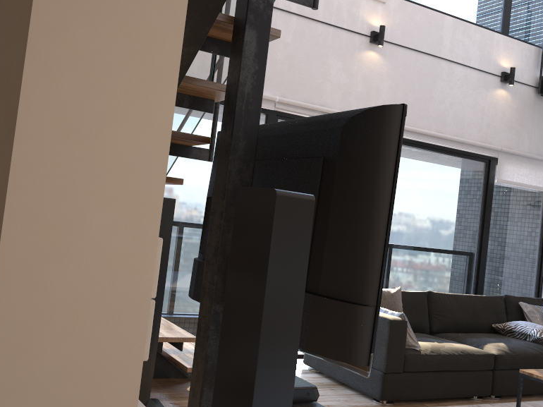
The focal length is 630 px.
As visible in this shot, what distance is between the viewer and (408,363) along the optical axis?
4294 mm

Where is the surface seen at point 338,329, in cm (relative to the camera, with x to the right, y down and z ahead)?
(18, 35, 173)

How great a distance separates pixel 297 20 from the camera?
5.20 meters

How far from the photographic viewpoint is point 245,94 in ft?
6.96

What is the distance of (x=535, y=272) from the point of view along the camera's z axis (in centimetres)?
690

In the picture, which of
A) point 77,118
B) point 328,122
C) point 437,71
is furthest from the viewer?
point 437,71

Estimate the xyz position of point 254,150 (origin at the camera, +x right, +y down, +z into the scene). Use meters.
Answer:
(-0.06, -0.18, 2.15)

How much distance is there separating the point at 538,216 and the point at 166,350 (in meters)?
4.57

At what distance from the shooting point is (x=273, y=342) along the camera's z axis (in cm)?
104

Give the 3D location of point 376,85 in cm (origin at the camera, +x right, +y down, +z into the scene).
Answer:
(95, -106, 563)

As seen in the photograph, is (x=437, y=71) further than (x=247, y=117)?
Yes

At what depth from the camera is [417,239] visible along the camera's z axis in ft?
19.8

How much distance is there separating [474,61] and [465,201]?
1.40 meters

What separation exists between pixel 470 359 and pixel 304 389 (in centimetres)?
283

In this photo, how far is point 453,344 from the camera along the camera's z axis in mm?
4735

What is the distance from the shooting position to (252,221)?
107cm

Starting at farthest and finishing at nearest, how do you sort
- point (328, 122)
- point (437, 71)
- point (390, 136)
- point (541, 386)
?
point (437, 71) > point (541, 386) > point (328, 122) > point (390, 136)

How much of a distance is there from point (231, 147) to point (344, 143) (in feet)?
1.46

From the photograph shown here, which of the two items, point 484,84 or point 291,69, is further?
point 484,84

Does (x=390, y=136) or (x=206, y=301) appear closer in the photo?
(x=390, y=136)

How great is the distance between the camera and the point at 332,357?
5.69 feet

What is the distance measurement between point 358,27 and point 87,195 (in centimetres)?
531

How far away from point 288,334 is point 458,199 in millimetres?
5546
